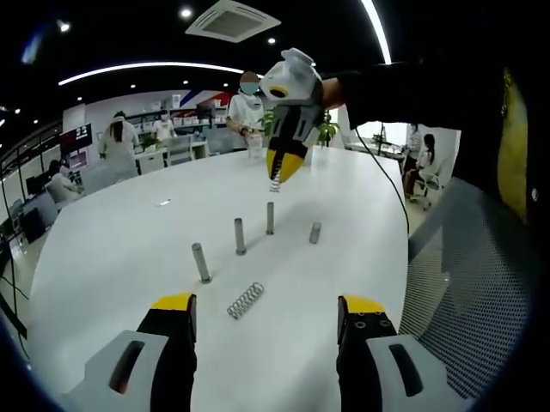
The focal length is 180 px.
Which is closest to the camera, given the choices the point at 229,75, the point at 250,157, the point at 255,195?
the point at 255,195

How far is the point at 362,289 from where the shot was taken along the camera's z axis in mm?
205

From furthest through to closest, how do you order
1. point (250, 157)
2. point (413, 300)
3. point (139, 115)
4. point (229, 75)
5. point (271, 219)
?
point (229, 75), point (139, 115), point (250, 157), point (271, 219), point (413, 300)

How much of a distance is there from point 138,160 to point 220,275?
9.442ft

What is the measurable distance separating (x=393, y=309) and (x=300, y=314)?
12.2 cm

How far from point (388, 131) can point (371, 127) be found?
1175 millimetres

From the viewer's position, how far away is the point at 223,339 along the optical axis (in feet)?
0.490

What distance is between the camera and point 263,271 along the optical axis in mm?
244

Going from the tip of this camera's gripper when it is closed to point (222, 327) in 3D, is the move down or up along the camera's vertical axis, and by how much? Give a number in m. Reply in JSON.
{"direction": "down", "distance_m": 0.064}

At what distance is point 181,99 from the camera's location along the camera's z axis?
4.116 m

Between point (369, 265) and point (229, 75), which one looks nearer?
point (369, 265)

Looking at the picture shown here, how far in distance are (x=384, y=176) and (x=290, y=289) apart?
82.7cm

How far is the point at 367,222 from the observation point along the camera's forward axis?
1.193 ft

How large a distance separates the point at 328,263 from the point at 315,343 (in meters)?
0.132

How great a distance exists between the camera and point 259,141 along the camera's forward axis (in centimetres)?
99.4

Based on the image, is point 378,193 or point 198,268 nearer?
point 198,268

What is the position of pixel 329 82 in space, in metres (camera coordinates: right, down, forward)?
(0.096, -0.213, 0.229)

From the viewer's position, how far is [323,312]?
0.591 feet

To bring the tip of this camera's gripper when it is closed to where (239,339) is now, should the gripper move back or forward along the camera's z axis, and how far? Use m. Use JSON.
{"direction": "forward", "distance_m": 0.036}

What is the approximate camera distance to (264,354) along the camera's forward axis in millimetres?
136

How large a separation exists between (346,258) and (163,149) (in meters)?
3.098

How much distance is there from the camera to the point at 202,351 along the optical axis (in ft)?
0.436

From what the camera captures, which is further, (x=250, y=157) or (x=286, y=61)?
(x=250, y=157)

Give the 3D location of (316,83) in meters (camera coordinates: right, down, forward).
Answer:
(0.065, -0.182, 0.202)

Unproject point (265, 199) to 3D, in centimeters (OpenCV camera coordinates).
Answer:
(-1.4, -3.6, 47.6)

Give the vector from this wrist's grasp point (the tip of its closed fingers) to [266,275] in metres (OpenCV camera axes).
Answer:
(-0.009, 0.026, 0.121)

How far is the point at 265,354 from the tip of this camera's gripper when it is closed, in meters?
0.081
